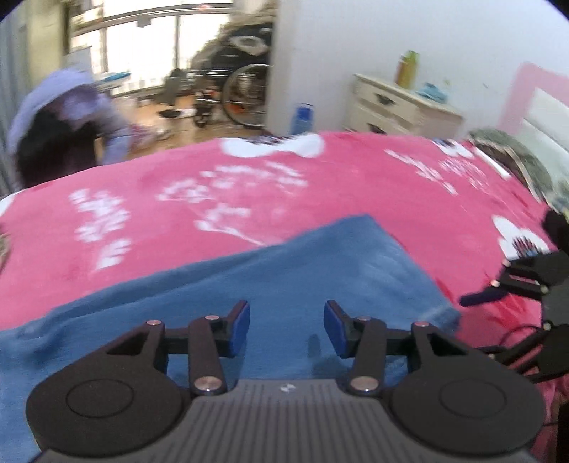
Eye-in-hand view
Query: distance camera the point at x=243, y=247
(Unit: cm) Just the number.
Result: 28
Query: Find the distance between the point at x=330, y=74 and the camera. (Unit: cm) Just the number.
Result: 124
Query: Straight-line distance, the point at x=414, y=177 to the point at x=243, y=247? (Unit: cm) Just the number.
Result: 37
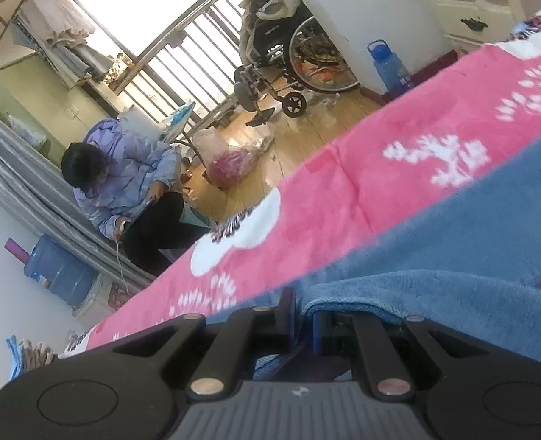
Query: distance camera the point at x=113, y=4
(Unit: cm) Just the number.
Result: 208
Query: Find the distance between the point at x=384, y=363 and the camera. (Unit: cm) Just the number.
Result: 6
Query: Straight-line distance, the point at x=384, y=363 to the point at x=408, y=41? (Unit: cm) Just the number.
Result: 126
